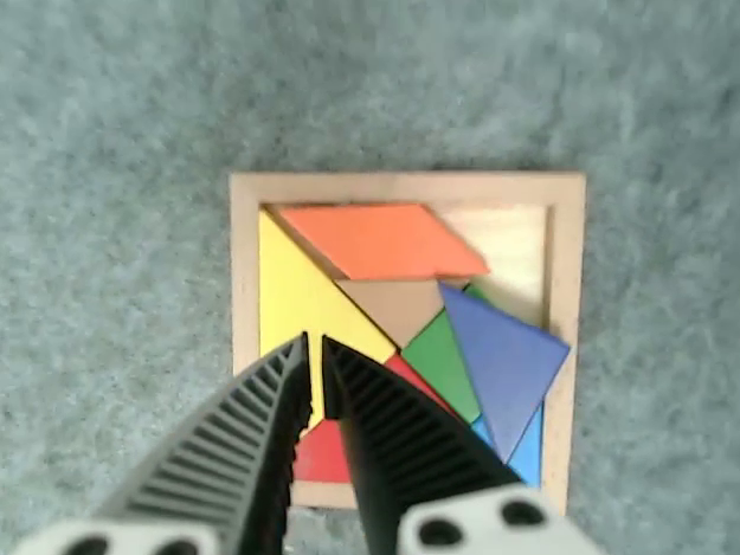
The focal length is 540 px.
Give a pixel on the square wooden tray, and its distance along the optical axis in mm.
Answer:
(406, 182), 182 mm

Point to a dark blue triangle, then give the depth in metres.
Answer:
[501,356], 0.179 metres

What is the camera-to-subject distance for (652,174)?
7.23 inches

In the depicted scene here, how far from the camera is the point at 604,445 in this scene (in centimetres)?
19.9

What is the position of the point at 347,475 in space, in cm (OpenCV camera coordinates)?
(-0.8, 7.0, 19.1)

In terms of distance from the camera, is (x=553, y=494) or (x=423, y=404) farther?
(x=553, y=494)

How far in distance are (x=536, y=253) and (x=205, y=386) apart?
13.1 cm

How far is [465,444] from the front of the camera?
9.3 cm

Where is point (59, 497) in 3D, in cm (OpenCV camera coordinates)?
(-12.7, 9.0, 22.0)

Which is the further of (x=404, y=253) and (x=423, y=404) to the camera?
(x=404, y=253)

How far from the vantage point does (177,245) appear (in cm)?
19.7

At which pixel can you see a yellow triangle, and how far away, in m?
[287,297], 0.185 m

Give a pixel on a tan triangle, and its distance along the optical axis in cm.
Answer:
(397, 309), 18.5 cm

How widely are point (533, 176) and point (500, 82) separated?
0.112 feet

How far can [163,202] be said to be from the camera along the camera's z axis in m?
0.195

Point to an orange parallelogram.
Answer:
(375,237)

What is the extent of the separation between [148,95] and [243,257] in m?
0.068

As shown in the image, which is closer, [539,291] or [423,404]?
[423,404]

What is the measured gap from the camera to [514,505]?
77 mm

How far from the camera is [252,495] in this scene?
0.081 metres

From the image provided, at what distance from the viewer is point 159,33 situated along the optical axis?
0.188 m

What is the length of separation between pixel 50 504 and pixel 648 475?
0.771ft
